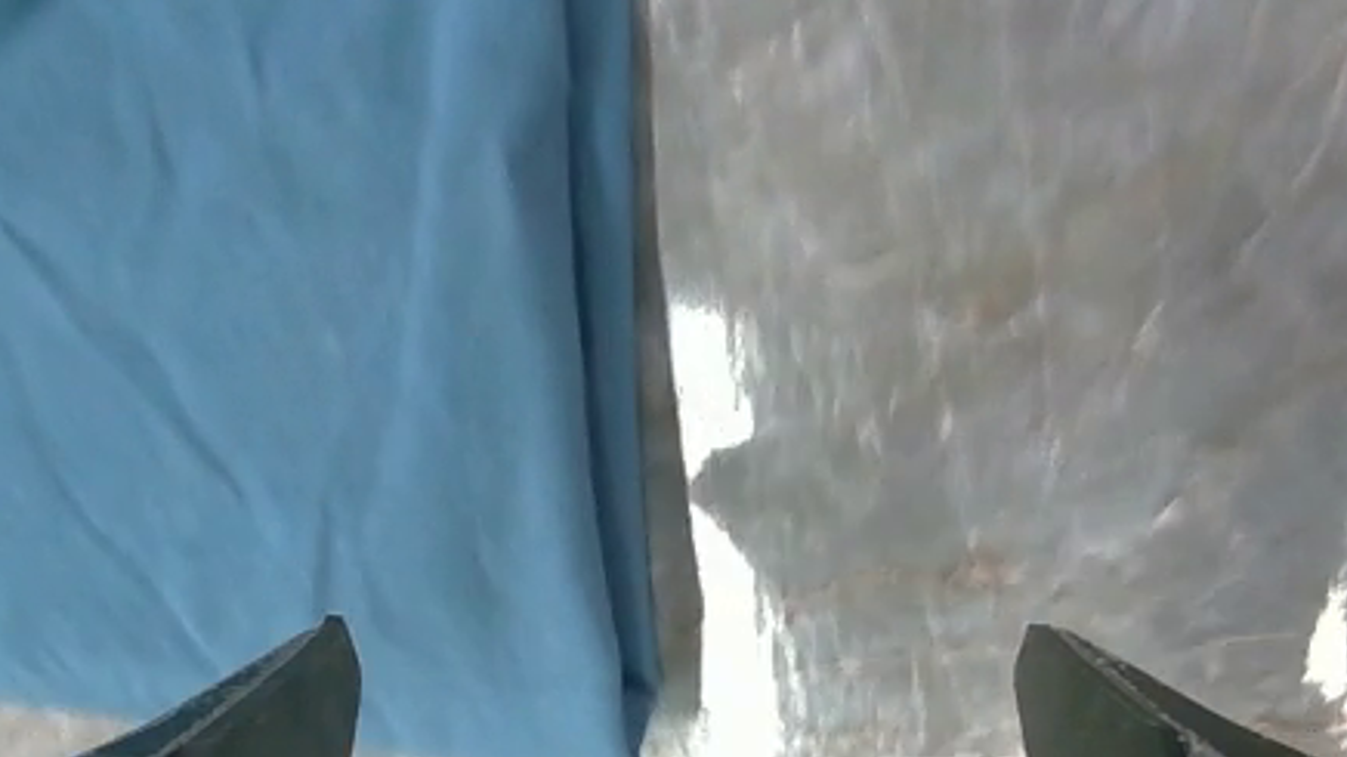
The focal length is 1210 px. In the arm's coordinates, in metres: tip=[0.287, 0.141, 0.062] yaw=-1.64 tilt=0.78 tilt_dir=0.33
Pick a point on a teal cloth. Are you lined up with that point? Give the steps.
Teal cloth: pixel (174, 91)
Spot straight below the gripper: (805, 568)
Error right in the picture ~ -0.099 m
Error up in the picture ~ 0.078 m
Picture right, in the arm's axes = (cos(yaw), sin(yaw)) = (cos(-1.64), sin(-1.64)) = (-0.069, -0.998)
Picture up, in the arm's axes = (-sin(yaw), cos(yaw)) = (0.998, -0.069)
Move = error right * picture right + error up * picture up = -0.099 * (-0.069, -0.998) + 0.078 * (0.998, -0.069) = (0.085, 0.093) m
New position = tip + move = (0.287, 0.141) + (0.085, 0.093) = (0.372, 0.234) m
Length of the move = sqrt(0.085**2 + 0.093**2) = 0.126 m
Lined up (within 0.02 m)? 0.126 >= 0.02, so no
